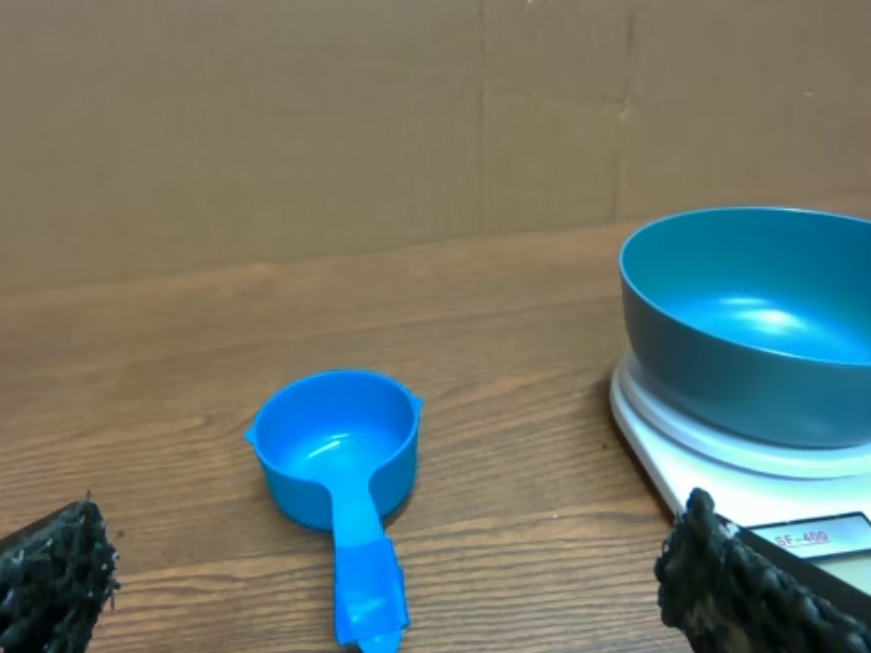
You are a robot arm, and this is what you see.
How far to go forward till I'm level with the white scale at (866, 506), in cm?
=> ~13.0 cm
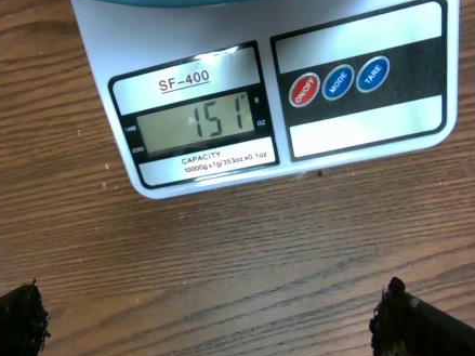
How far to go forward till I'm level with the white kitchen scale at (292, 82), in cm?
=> ~8.4 cm
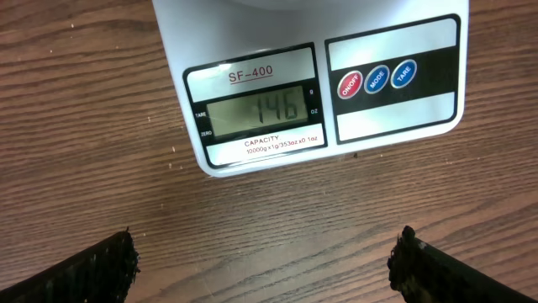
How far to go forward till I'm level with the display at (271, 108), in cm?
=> ~7.1 cm
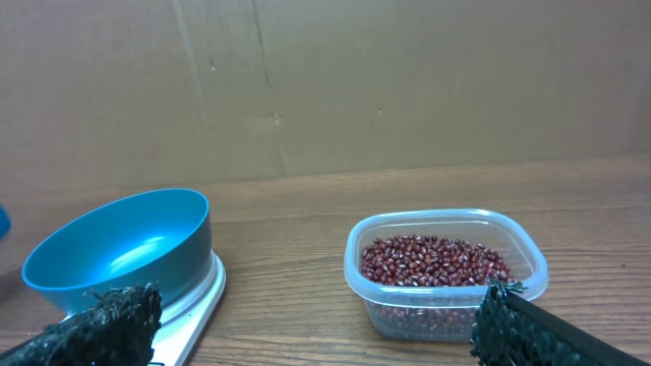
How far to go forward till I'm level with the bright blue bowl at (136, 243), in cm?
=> ~25.7 cm
